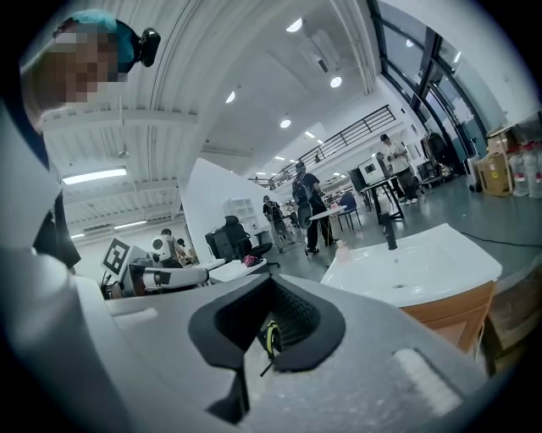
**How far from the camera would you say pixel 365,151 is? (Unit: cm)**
443.5 centimetres

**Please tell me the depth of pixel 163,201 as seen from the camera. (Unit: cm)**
341.4 centimetres

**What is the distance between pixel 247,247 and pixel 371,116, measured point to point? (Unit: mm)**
6711 millimetres

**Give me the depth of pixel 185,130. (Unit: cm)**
154.6 centimetres

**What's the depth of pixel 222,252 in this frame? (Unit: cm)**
239.8 centimetres

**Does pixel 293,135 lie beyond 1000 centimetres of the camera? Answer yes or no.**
no

